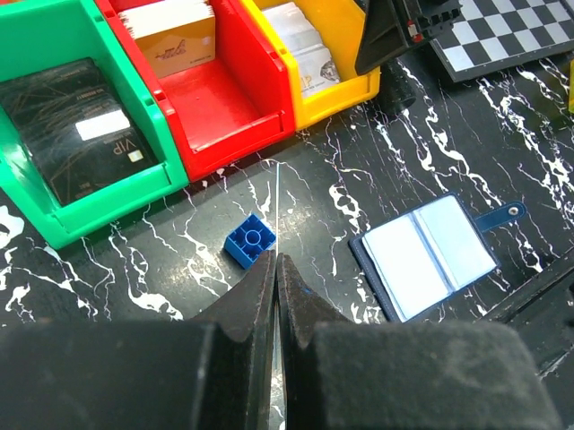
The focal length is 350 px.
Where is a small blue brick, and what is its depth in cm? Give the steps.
Position in the image: (252, 237)
Opposite edges: (233, 257), (265, 225)
Span in the image = sqrt((265 - 233)^2 + (257 - 225)^2) = 45 px
Real span: about 4.1 cm
Depth = focal length * real span / span in the image = 350 * 4.1 / 45 = 31.9 cm
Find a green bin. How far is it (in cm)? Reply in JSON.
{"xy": [45, 33], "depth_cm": 29.7}
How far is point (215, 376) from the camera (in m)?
0.034
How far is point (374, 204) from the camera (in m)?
0.391
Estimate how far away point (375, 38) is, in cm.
34.6
